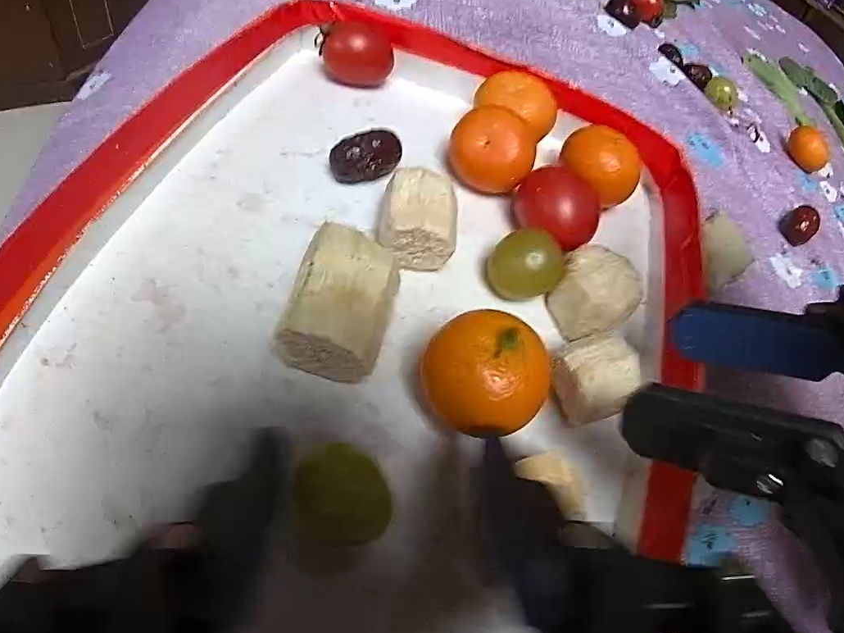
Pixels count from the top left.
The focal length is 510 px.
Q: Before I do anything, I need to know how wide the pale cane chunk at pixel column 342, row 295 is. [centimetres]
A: roughly 2.7 centimetres
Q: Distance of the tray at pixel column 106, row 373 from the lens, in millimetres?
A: roughly 134 millimetres
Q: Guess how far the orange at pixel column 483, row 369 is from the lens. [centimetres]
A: roughly 12.0 centimetres
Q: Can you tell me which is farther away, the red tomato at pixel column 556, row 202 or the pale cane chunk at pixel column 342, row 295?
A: the red tomato
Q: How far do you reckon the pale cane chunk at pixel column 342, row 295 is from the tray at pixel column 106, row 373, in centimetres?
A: roughly 7.6 centimetres
